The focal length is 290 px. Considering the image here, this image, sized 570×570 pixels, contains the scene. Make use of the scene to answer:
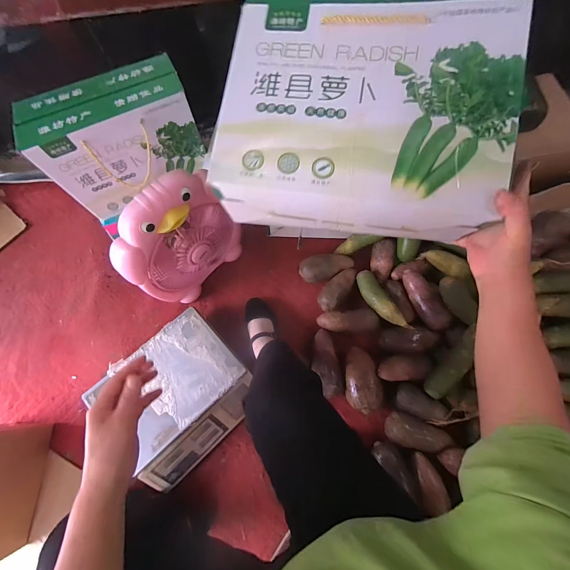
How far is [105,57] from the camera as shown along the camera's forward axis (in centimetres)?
76.5

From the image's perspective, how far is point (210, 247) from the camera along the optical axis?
0.77 meters

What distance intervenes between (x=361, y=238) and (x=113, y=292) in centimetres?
78.7

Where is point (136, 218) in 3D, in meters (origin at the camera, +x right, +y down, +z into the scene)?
(-0.297, -0.134, 0.573)

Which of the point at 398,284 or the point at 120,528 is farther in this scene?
the point at 398,284

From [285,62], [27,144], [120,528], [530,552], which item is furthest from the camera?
[27,144]

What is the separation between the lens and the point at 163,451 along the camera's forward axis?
0.66 m

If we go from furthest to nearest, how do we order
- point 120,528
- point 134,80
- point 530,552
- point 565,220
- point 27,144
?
point 565,220 > point 134,80 > point 27,144 > point 120,528 > point 530,552

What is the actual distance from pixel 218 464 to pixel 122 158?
0.80 m

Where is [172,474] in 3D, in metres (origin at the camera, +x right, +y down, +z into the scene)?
(-0.274, 0.462, 0.706)

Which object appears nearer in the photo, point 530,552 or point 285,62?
point 530,552

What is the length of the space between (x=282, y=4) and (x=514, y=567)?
60.7 cm

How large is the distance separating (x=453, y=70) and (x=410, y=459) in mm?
783

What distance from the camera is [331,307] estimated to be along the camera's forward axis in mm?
834

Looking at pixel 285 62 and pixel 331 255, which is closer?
pixel 285 62

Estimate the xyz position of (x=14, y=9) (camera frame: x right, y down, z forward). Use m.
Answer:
(-1.367, -1.395, 1.424)

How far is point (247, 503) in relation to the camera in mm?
719

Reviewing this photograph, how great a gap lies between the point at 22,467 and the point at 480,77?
1.14m

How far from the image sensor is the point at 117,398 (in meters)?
0.36

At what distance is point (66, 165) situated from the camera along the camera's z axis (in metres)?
0.65

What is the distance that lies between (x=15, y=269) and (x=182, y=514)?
3.065ft

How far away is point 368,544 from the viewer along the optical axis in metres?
0.27

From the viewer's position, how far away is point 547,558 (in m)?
0.18
